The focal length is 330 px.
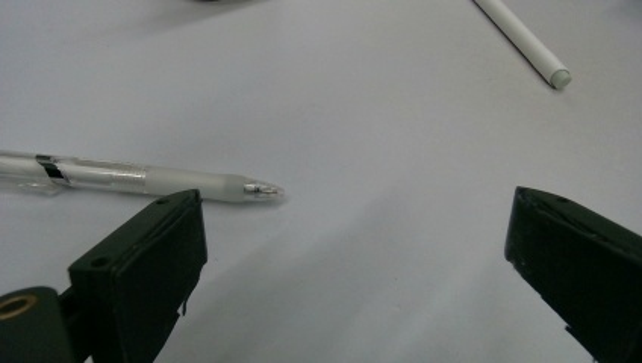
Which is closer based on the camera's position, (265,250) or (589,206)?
(265,250)

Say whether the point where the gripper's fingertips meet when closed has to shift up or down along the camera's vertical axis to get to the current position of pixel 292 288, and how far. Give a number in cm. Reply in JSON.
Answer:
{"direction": "down", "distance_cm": 3.4}

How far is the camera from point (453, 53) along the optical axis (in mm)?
226

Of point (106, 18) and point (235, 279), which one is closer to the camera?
point (235, 279)

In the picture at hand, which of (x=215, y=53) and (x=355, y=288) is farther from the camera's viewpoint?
(x=215, y=53)

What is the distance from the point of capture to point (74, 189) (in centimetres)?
13.3

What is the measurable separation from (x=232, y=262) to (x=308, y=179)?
50 millimetres

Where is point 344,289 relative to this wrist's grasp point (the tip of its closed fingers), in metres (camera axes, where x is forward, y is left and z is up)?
(0.012, 0.001, -0.035)

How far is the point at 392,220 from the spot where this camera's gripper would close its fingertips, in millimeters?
41

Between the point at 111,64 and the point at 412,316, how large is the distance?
19.4 centimetres

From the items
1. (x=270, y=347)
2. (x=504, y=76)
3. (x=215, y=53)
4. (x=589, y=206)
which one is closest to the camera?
(x=270, y=347)

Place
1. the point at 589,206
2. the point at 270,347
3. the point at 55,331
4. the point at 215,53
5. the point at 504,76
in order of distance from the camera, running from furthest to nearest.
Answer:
the point at 504,76 > the point at 215,53 > the point at 589,206 > the point at 270,347 > the point at 55,331

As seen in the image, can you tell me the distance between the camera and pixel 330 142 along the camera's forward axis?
0.17 meters

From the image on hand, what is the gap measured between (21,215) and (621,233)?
0.18 m

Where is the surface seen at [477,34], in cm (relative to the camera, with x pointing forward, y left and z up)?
(24.6, -12.0, 11.1)

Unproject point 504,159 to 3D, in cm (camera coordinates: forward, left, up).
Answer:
(17.5, -9.9, 1.1)

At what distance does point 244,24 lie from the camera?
0.697 ft

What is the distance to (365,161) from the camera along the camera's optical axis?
6.37 inches

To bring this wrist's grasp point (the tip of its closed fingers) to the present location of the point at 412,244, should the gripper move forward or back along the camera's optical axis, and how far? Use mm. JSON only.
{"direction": "forward", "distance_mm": 27}

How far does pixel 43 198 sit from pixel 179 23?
13.2 cm

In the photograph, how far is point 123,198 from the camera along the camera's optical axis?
0.438 feet

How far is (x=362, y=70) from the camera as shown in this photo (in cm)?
20.2

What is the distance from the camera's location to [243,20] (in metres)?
0.21

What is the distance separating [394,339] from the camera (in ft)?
0.38

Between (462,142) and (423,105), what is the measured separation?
0.106 ft

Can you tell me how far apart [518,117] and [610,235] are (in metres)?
0.15

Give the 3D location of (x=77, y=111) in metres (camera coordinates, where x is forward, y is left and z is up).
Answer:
(0.155, 0.116, 0.033)
